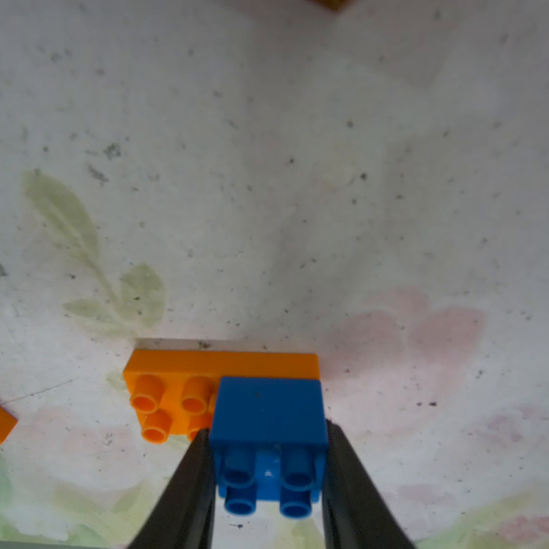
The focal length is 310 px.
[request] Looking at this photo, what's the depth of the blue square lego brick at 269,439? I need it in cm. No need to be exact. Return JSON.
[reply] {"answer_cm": 8}
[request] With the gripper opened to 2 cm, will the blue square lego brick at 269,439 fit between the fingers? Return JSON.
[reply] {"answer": false}
